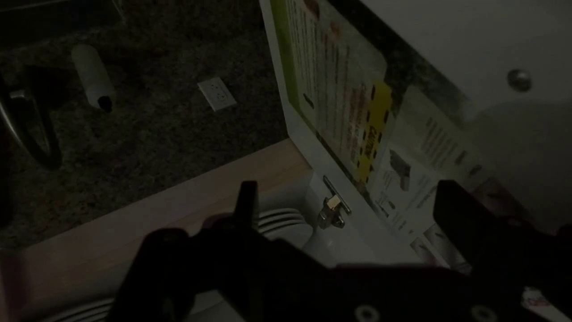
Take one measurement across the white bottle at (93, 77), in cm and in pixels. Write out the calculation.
Physical size ~ 5.9 cm
Opposite edges: (82, 82), (106, 73)
Size in the image = sqrt((106 - 82)**2 + (82 - 73)**2) = 26 px
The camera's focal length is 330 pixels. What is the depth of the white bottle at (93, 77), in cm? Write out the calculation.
Distance from the camera = focal length * physical size / size in the image = 330 * 5.9 / 26 = 74.9 cm
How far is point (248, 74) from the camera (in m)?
0.98
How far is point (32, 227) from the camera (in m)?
0.67
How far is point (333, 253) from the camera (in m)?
0.57
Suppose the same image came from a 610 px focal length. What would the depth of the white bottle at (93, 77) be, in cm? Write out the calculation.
Distance from the camera = focal length * physical size / size in the image = 610 * 5.9 / 26 = 138.4 cm
